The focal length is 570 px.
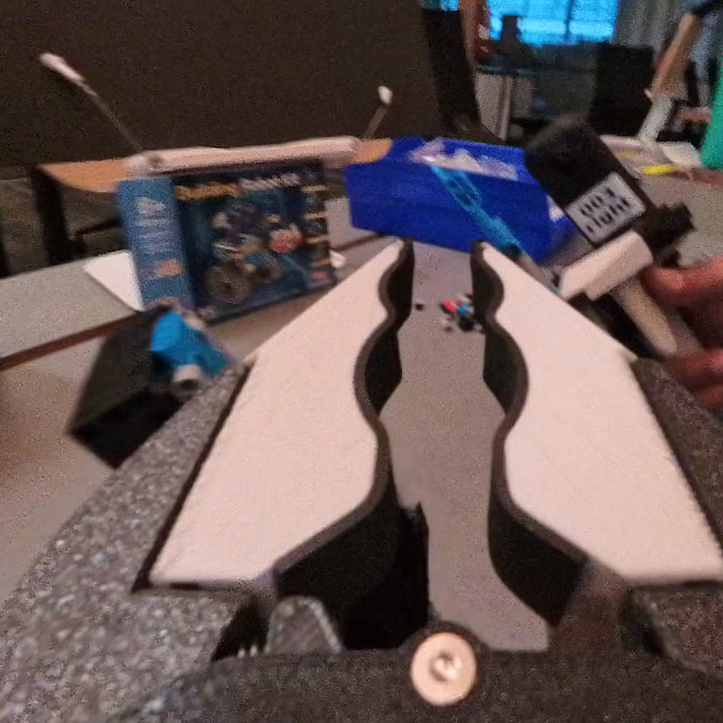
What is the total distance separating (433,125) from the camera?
0.623 m

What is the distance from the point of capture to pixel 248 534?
7.3 cm

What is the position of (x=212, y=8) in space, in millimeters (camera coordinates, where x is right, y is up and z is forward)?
(-120, 301, 474)

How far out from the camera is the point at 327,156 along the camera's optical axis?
1.743 feet

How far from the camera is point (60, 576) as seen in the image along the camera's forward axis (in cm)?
7.2

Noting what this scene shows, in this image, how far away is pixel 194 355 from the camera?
188 millimetres

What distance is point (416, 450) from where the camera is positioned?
35.7 cm

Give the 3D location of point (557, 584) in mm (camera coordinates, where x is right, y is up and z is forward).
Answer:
(25, -27, 71)

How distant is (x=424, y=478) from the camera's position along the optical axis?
0.335m

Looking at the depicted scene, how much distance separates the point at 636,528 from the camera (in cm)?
6.6

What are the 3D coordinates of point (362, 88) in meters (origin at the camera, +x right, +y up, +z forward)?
(0.006, 0.285, 0.563)

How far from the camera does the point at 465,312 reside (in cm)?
51.1
